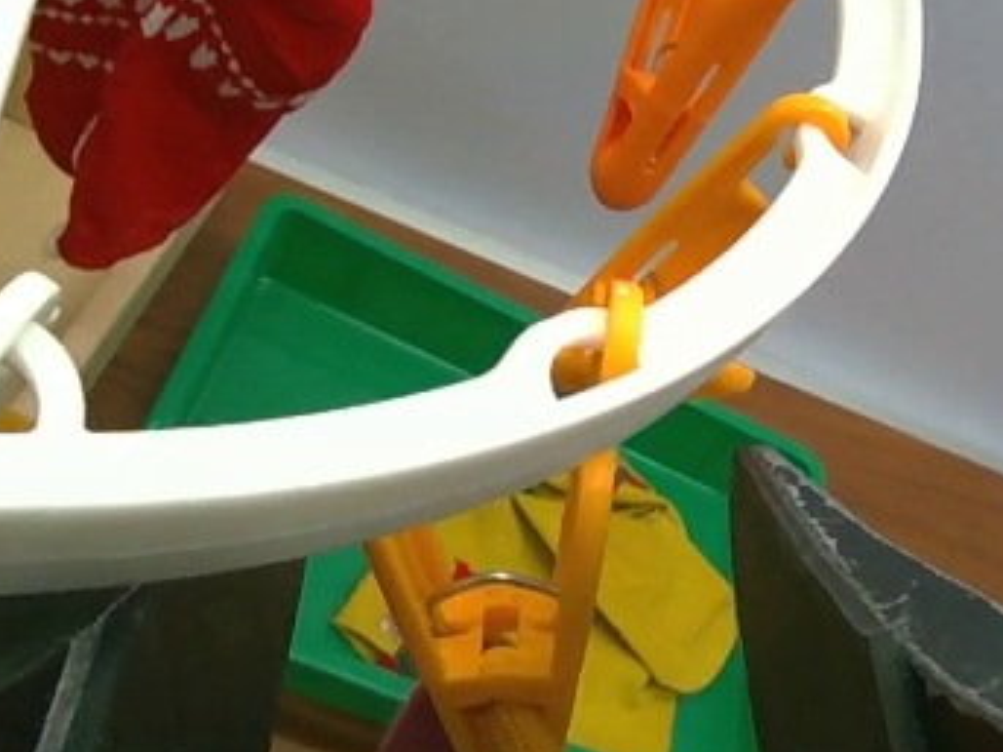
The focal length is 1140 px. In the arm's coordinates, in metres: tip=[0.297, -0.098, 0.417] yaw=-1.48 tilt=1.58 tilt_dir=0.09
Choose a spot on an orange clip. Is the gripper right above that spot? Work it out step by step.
Orange clip: pixel (489, 642)
Going straight down, the gripper lands at: (517, 472)
Gap right in the picture ≈ 0.003 m
Gap up in the picture ≈ -0.017 m
Picture right, in the arm's axes = (cos(yaw), sin(yaw)) = (cos(-1.48), sin(-1.48)) = (0.091, -0.996)
Picture up, in the arm's axes = (-sin(yaw), cos(yaw)) = (0.996, 0.091)
Move = gap right * picture right + gap up * picture up = 0.003 * (0.091, -0.996) + (-0.017) * (0.996, 0.091) = (-0.017, -0.005) m
New position = tip + move = (0.297, -0.098) + (-0.017, -0.005) = (0.280, -0.103) m
Length of the move = sqrt((-0.017)^2 + (-0.005)^2) = 0.018 m
Lined up (within 0.02 m)? 0.018 < 0.02, so yes
